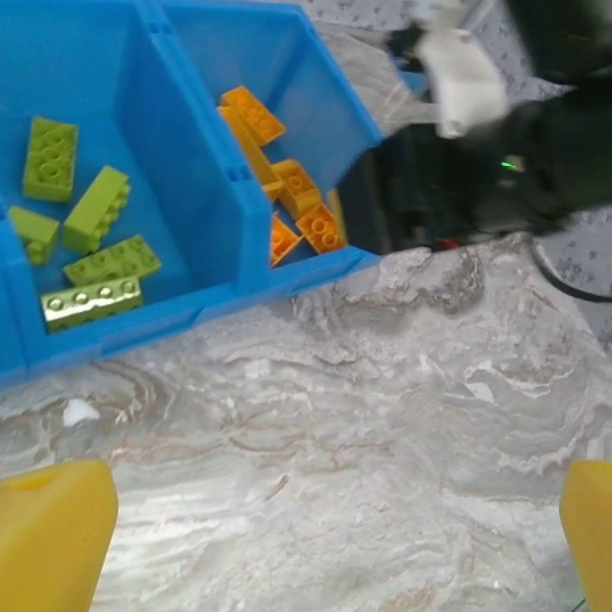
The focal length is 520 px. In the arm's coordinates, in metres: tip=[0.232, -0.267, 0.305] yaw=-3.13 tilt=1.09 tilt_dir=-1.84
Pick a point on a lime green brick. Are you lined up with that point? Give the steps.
Lime green brick: at (51, 157)
Going straight down, the gripper lands at: (110, 585)
Gap right in the image ≈ -0.112 m
Gap up in the image ≈ 0.281 m
Image right, in the arm's axes = (cos(yaw), sin(yaw)) = (cos(-3.13), sin(-3.13)) = (-1.000, -0.012)
Image up, in the arm's axes = (-sin(yaw), cos(yaw)) = (0.012, -1.000)
Move = gap right · image right + gap up · image up = -0.112 · (-1.000, -0.012) + 0.281 · (0.012, -1.000) = (0.115, -0.280) m
Goal = tip + move = (0.232, -0.267) + (0.115, -0.280) = (0.347, -0.547) m
Distance to move = √(0.115² + (-0.280)²) = 0.303 m
Lined up (within 0.02 m)? 0.303 ≥ 0.02, so no
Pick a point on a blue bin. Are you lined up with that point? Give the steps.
Blue bin: at (130, 67)
Going straight down, the gripper lands at: (110, 585)
Gap right in the image ≈ -0.077 m (measured in the arm's xy plane; from this camera angle, the point appears right of the landing spot)
Gap up in the image ≈ 0.355 m
Image right, in the arm's axes = (cos(yaw), sin(yaw)) = (cos(-3.13), sin(-3.13)) = (-1.000, -0.012)
Image up, in the arm's axes = (-sin(yaw), cos(yaw)) = (0.012, -1.000)
Move = gap right · image right + gap up · image up = -0.077 · (-1.000, -0.012) + 0.355 · (0.012, -1.000) = (0.081, -0.354) m
Goal = tip + move = (0.232, -0.267) + (0.081, -0.354) = (0.313, -0.621) m
Distance to move = √(0.081² + (-0.354)²) = 0.363 m
Lined up (within 0.02 m)? 0.363 ≥ 0.02, so no
